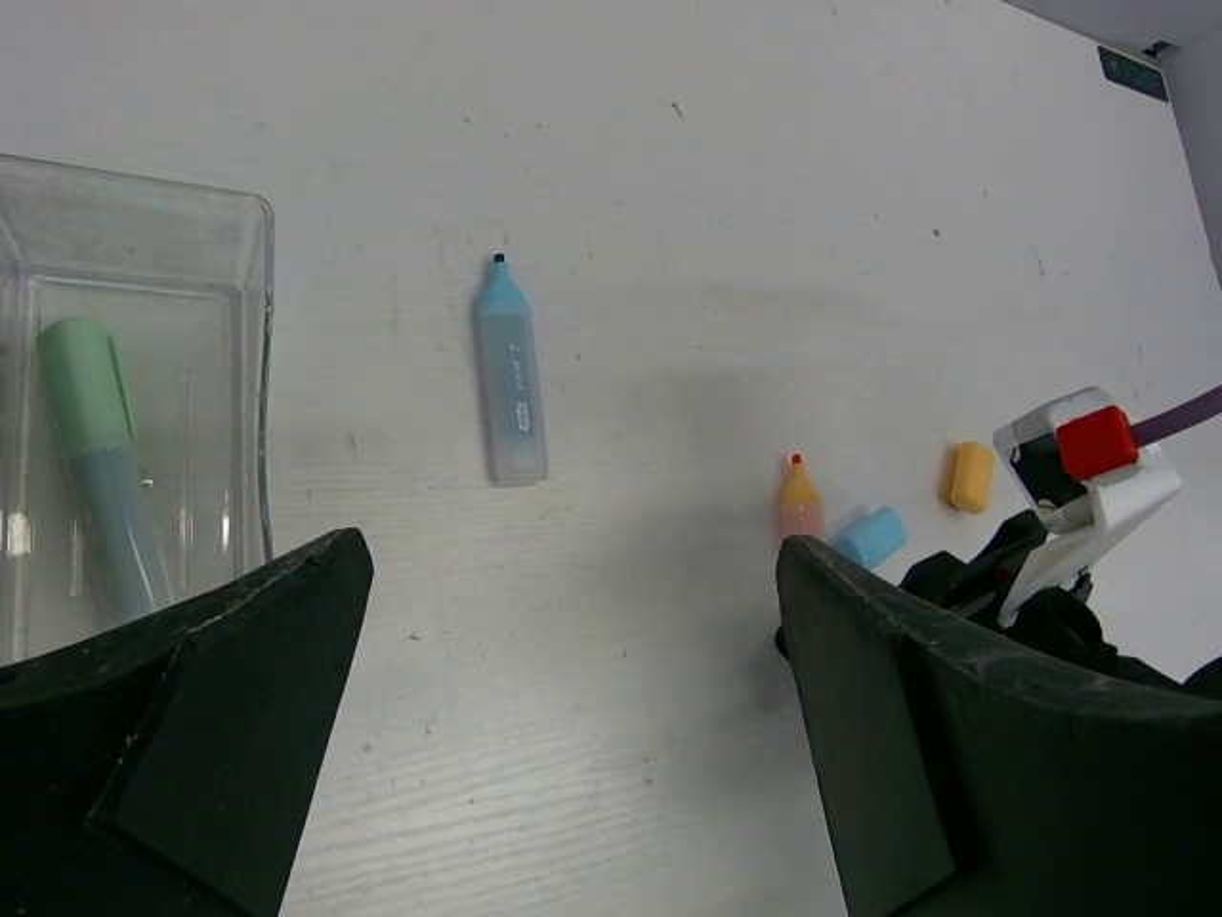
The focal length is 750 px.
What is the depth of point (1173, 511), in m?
0.57
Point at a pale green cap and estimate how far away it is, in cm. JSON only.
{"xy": [83, 377], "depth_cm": 24.2}
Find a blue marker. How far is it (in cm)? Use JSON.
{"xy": [503, 310], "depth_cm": 32.3}
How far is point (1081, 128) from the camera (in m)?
0.61
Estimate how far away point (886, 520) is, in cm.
40.1
